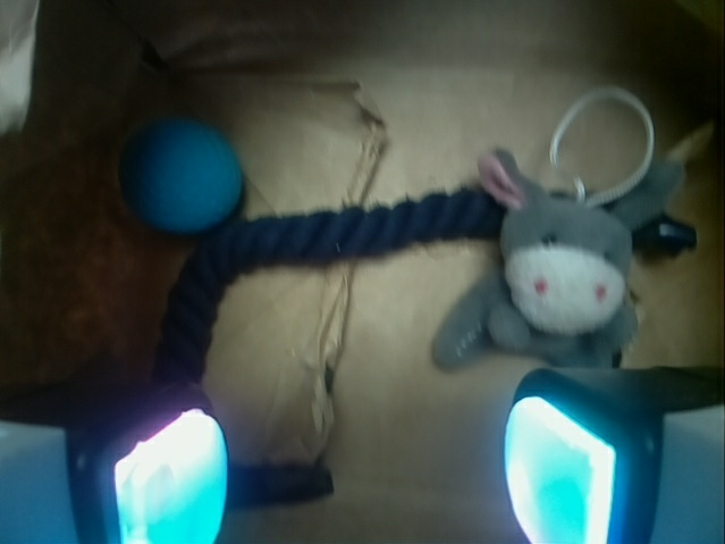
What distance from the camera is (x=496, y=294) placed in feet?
0.393

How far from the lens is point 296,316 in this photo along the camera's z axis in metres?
0.143

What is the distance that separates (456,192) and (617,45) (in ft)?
0.275

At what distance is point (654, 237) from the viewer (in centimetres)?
11.7

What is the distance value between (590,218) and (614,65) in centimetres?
7.8

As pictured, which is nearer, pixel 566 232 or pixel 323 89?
pixel 566 232

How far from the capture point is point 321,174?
0.144 metres

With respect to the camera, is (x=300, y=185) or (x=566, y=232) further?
(x=300, y=185)

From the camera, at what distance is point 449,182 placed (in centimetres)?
14.4

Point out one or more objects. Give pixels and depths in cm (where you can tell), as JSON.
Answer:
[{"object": "gray animal", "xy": [556, 283], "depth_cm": 10.1}, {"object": "teal ball", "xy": [180, 175], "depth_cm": 11.7}, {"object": "dark rope", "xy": [342, 231]}]

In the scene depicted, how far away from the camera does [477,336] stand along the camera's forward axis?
126 millimetres

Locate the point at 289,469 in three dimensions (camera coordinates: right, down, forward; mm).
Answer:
(-27, 73, 135)

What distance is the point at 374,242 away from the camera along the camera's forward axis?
5.16 inches

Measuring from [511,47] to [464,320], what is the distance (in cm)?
10.5

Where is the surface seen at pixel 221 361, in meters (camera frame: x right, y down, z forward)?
(-0.055, 0.035, 0.144)

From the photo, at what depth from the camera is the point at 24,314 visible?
0.110 meters

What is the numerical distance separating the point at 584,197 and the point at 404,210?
56 mm
